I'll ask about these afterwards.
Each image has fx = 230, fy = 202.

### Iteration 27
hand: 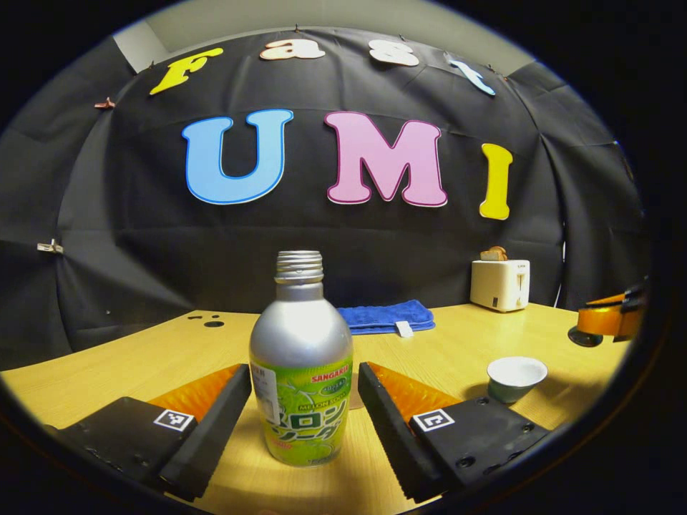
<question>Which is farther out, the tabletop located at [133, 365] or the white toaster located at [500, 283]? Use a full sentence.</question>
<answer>Comparing how far the tabletop located at [133, 365] and the white toaster located at [500, 283] are from the camera, the farther is the white toaster.</answer>
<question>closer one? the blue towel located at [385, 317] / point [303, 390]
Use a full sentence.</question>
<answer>Of the blue towel located at [385, 317] and point [303, 390], the camera is closer to point [303, 390].</answer>

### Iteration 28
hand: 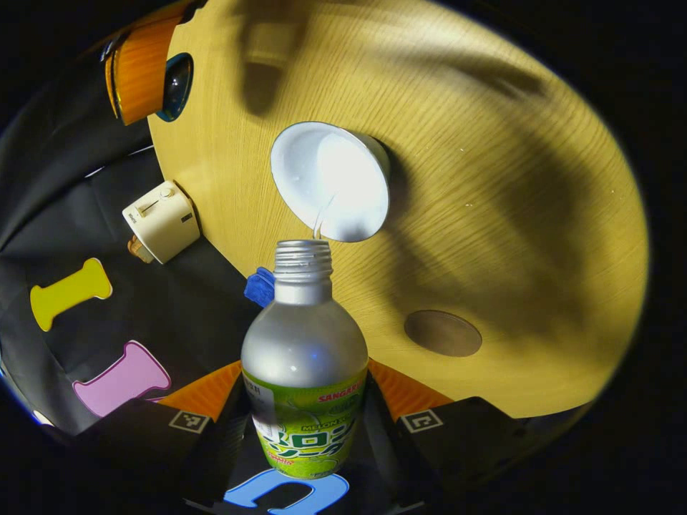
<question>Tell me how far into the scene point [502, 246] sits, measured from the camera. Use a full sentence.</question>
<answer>The distance from the camera to point [502, 246] is 120mm.</answer>
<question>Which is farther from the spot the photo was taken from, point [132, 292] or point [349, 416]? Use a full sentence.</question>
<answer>In this photo, of point [132, 292] and point [349, 416], the more distant one is point [132, 292].</answer>
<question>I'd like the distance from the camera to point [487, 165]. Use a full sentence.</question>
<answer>The distance between the camera and point [487, 165] comes out to 95mm.</answer>
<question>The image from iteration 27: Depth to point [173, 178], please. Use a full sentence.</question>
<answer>The distance from the camera to point [173, 178] is 472mm.</answer>
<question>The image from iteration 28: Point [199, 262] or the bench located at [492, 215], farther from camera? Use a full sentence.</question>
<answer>Of point [199, 262] and the bench located at [492, 215], the one sitting further away is point [199, 262].</answer>
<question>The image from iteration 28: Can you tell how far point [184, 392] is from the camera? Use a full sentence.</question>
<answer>By my estimate, point [184, 392] is 71mm from the camera.</answer>
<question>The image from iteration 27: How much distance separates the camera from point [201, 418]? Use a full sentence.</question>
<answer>Point [201, 418] is at a depth of 64mm.</answer>
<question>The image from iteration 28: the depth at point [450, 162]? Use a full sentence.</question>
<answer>Looking through the camera, point [450, 162] is about 108mm away.</answer>
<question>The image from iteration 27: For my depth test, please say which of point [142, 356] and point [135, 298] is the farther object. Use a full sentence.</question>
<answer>Of point [142, 356] and point [135, 298], the more remote from the camera is point [135, 298].</answer>
